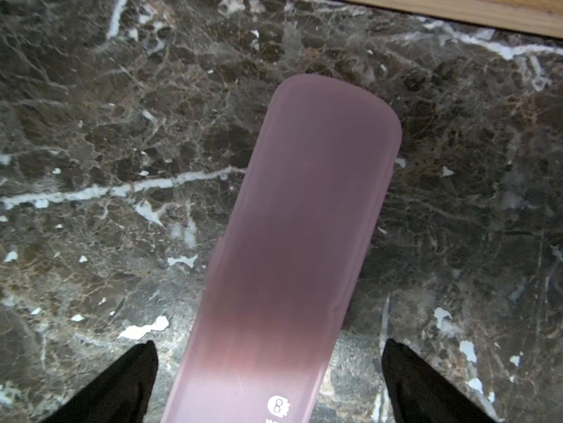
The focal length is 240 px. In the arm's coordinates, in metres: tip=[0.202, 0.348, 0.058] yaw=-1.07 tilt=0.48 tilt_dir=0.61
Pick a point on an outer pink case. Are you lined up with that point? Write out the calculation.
Outer pink case: pixel (280, 339)
Going straight down, the gripper lands at: (271, 320)
Error right in the image: about 0.005 m
Error up in the image: about -0.010 m
Image right, in the arm's axes = (cos(yaw), sin(yaw)) = (cos(-1.07), sin(-1.07)) = (0.480, -0.877)
Image up, in the arm's axes = (-sin(yaw), cos(yaw)) = (0.877, 0.480)
Move = error right * image right + error up * image up = 0.005 * (0.480, -0.877) + (-0.010) * (0.877, 0.480) = (-0.006, -0.009) m
New position = tip + move = (0.202, 0.348) + (-0.006, -0.009) = (0.196, 0.339) m
Length of the move = sqrt((-0.006)^2 + (-0.009)^2) = 0.011 m
Lined up (within 0.02 m)? 0.011 < 0.02, so yes
